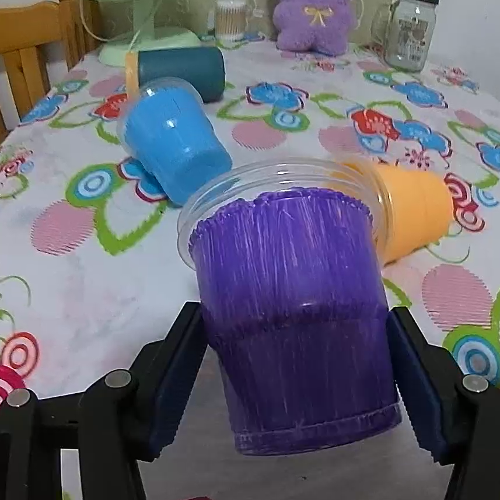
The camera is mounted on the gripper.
Question: Tallying items from right to left across the image, does the orange cup at (417,197) get tallied before the purple cup at (287,268)?
Answer: yes

Question: If some code reports x(the orange cup at (417,197)) > x(the purple cup at (287,268)) for this photo, which way across the image, right or left, does its x-axis run?
Answer: right

Question: If a background remover erased everything farther away than the nearer of the orange cup at (417,197) and the purple cup at (287,268), would the orange cup at (417,197) survive?
Answer: no

